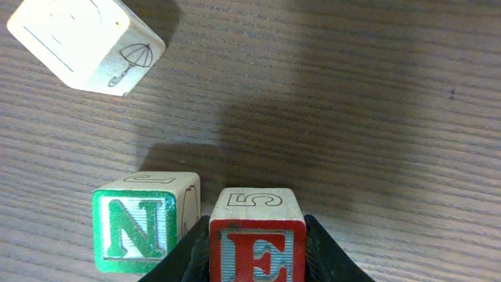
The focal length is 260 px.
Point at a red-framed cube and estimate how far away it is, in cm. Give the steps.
Pixel: (258, 225)
Opposite edges: (210, 235), (305, 235)
Span in pixels = 305 - 210 = 95 px
True span ≈ 2.8 cm
Depth = focal length * true span / span in pixels = 260 * 2.8 / 95 = 7.7 cm
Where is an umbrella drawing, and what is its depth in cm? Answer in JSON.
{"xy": [136, 53], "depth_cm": 9.3}
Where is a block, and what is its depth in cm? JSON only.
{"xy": [88, 37], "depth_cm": 8.0}
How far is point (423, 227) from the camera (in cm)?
10.9
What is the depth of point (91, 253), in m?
0.119
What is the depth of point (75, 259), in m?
0.119
